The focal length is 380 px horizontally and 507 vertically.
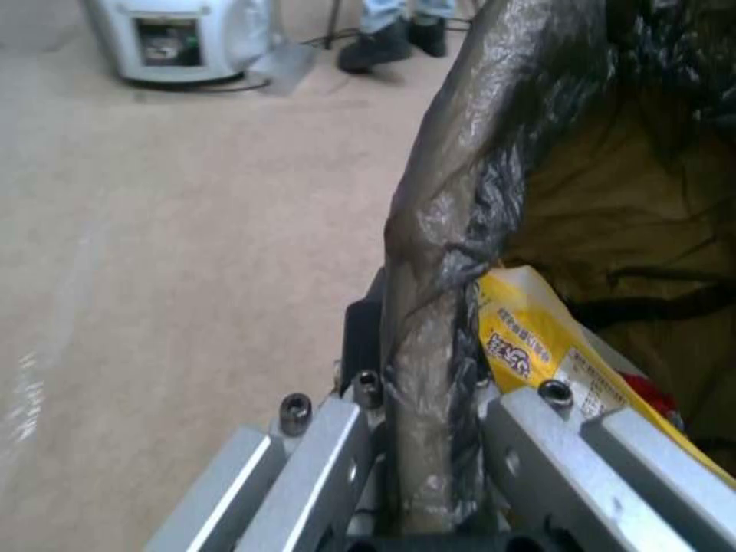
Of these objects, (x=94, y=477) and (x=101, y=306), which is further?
(x=101, y=306)

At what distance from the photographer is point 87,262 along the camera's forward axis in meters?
0.656

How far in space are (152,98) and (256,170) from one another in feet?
1.341

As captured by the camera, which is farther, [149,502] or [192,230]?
[192,230]

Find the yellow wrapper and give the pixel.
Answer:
(529, 346)

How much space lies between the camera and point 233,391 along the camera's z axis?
0.538 meters

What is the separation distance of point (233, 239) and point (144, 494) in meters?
0.370

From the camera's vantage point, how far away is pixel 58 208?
2.394 ft

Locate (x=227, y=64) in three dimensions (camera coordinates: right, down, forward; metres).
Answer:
(-0.392, -0.460, 1.049)

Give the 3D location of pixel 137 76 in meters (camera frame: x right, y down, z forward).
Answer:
(-0.623, -0.419, 1.009)

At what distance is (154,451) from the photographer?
480mm

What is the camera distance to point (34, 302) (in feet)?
1.960

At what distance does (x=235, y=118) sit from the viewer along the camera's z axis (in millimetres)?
982

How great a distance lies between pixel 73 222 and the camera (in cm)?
71.1

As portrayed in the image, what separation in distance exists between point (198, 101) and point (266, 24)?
279mm

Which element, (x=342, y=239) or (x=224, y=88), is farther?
(x=224, y=88)

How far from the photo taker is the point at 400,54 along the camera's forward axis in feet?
3.797

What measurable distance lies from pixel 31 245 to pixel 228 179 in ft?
1.187
